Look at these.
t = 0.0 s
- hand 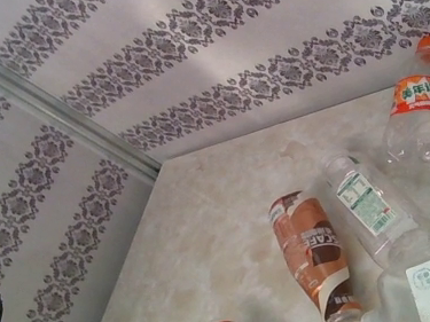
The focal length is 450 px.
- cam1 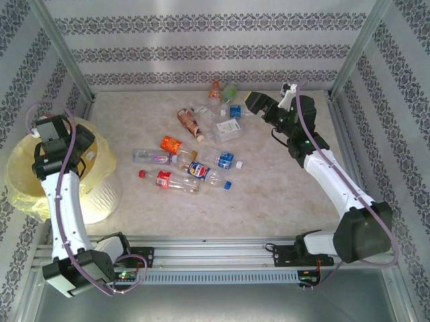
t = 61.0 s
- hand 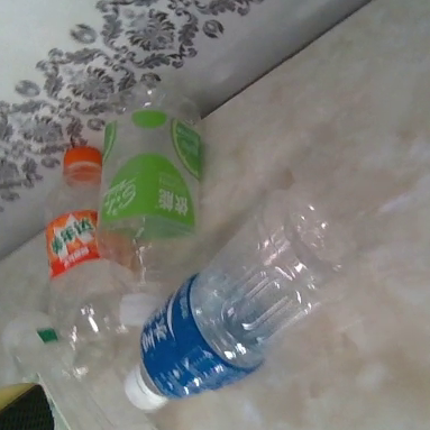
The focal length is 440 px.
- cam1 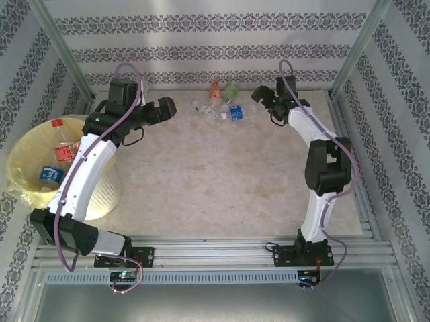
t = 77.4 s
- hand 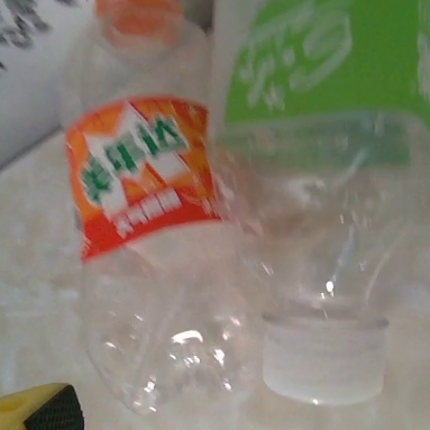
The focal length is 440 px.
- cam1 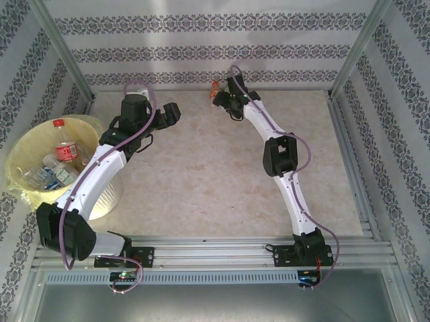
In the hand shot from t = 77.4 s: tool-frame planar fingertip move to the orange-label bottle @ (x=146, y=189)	left 33 mm / up 31 mm
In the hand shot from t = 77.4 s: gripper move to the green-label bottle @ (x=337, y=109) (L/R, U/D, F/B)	right 15 mm / up 56 mm / forward 27 mm
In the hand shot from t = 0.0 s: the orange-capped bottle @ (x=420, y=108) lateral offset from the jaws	right 193 mm
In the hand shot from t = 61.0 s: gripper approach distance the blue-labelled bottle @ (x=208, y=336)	109 mm
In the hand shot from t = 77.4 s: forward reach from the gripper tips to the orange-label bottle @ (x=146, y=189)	48 mm
